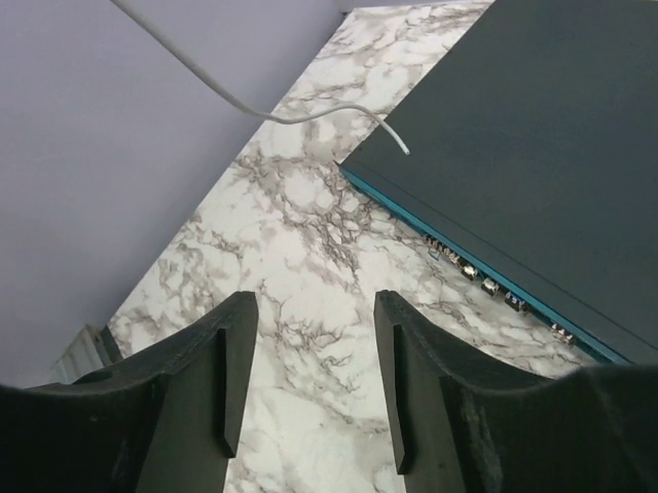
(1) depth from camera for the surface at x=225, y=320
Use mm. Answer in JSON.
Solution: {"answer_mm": 110}
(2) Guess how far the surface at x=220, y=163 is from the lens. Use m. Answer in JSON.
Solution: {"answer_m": 0.731}
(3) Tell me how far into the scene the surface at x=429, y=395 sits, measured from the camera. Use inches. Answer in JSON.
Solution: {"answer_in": 3.0}
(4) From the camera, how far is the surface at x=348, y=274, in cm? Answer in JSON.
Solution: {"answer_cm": 44.8}
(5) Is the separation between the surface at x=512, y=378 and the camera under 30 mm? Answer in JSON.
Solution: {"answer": false}
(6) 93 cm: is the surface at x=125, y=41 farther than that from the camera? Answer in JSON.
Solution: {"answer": false}
